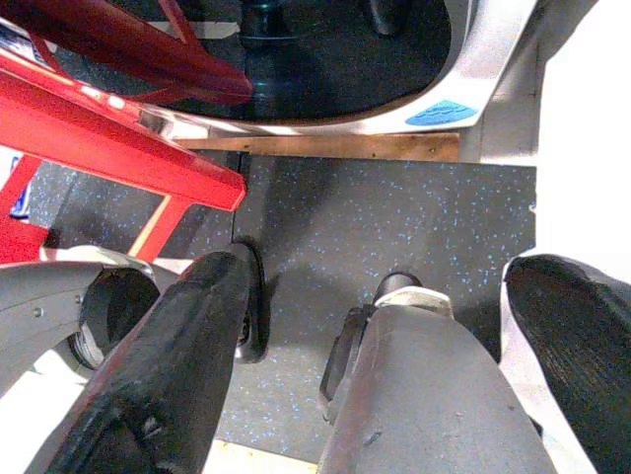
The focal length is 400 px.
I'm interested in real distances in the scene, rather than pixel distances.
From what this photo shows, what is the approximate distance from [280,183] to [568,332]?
0.591m

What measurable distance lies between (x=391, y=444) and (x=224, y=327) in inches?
2.30

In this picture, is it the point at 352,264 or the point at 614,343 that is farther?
the point at 352,264

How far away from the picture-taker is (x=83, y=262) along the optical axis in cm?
31.4

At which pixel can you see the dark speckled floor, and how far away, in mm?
[394,217], 603 mm

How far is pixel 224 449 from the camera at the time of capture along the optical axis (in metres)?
0.664

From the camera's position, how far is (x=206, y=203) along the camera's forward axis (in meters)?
0.613

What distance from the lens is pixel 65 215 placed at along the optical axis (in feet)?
2.582

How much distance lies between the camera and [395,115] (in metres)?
0.553

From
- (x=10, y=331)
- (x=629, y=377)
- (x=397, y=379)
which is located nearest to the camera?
(x=629, y=377)

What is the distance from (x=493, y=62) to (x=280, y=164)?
349 millimetres

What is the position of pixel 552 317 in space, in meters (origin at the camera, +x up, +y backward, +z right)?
(-0.017, -0.083, 0.049)

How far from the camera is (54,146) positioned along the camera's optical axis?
1.291 feet

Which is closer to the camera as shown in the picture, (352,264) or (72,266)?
(72,266)

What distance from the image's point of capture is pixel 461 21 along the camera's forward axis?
0.299m

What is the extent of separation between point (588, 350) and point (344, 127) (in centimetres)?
57.4

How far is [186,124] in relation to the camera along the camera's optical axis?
757mm

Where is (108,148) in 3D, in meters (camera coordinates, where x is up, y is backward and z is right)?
(0.095, -0.440, -0.233)
